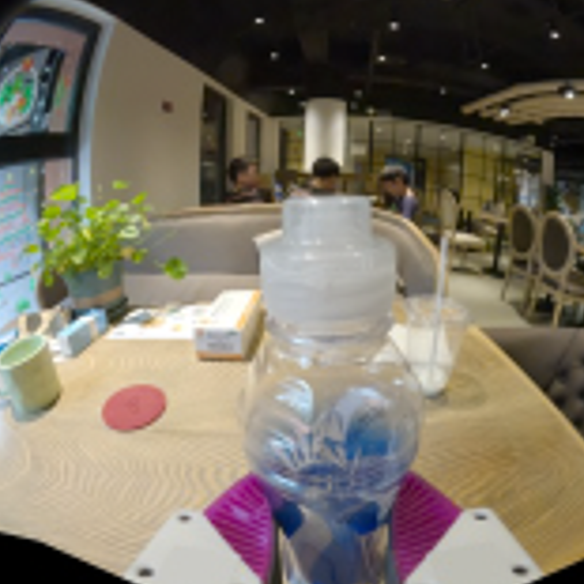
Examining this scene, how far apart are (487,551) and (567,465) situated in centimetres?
31.7

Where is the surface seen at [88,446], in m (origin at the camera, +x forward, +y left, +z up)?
(0.288, 0.240, -0.161)

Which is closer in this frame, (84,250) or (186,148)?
(84,250)

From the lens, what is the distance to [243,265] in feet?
5.27

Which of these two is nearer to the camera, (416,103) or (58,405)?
(58,405)

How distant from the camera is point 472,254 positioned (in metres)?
4.44

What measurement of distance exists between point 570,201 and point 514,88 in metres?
2.71

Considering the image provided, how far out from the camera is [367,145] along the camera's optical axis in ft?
18.61

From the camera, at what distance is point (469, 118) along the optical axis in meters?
4.88

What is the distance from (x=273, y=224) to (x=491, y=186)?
5.77 metres

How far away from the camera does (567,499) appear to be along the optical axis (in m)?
0.18

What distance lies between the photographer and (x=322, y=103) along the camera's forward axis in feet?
15.70

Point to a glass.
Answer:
(423, 340)

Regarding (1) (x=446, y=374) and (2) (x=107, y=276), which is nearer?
(1) (x=446, y=374)

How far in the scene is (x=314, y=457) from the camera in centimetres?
7.7

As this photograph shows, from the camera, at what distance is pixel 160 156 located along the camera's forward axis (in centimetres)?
256.6

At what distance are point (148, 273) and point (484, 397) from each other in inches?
64.51

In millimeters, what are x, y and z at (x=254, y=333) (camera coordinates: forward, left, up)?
(513, 60, -63)

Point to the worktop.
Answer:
(62, 465)

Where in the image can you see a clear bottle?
[333,389]
